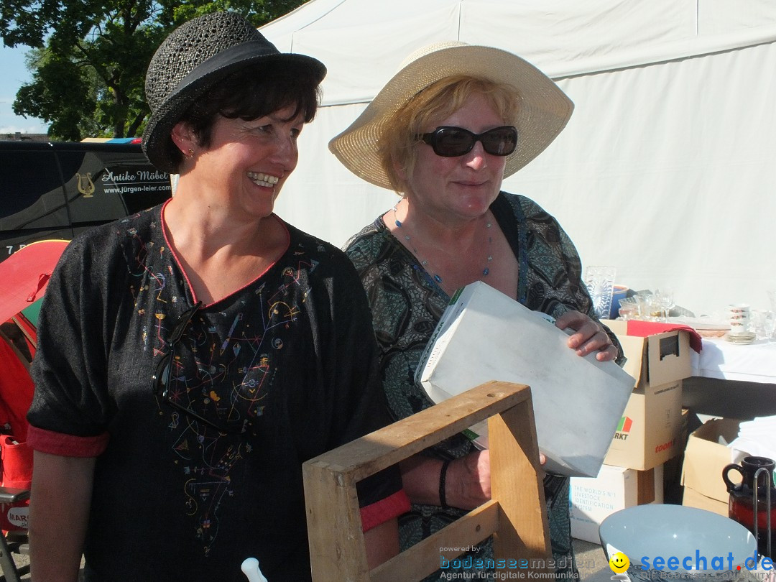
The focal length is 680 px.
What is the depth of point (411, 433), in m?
0.896
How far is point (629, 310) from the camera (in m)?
3.787
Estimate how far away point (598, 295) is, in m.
3.928
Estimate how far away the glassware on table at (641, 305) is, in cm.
377.3
